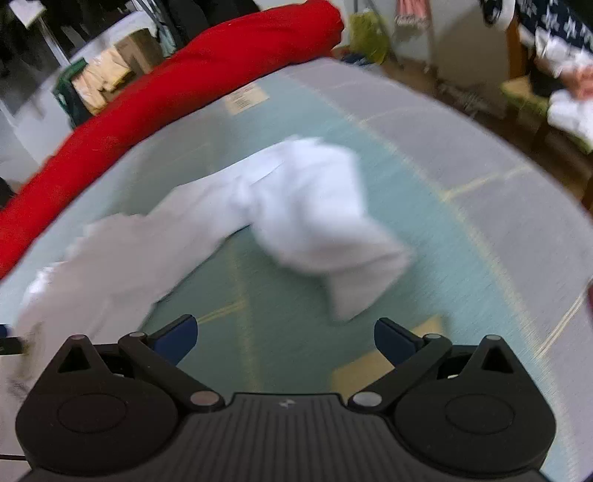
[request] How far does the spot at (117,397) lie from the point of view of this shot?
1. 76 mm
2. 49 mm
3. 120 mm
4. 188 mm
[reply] 2
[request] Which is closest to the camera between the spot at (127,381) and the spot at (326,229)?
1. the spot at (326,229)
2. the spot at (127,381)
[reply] 2
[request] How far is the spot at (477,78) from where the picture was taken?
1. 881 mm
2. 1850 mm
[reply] 1
